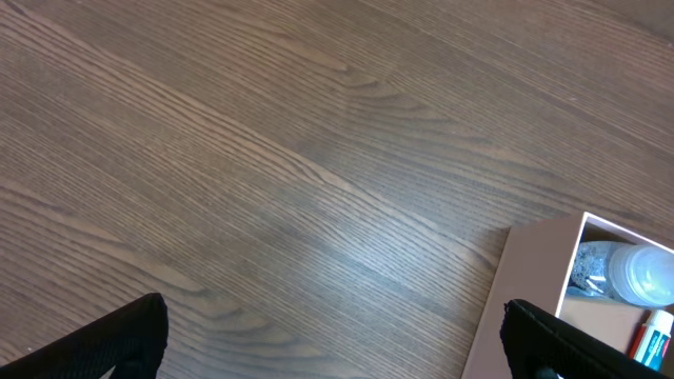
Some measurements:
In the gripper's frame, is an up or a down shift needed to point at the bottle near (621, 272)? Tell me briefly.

Shift down.

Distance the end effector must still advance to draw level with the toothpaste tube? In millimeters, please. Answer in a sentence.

The approach depth from the fingertips to the toothpaste tube is about 162 millimeters.

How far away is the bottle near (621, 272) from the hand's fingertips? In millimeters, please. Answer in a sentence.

The gap between the jaw tips and the bottle near (621, 272) is about 251 millimeters.

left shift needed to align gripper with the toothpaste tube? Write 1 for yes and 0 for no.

0

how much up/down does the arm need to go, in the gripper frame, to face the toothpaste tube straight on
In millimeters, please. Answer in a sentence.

In end-effector coordinates, the vertical delta from the gripper's pointing axis to the toothpaste tube is 208 millimeters down.

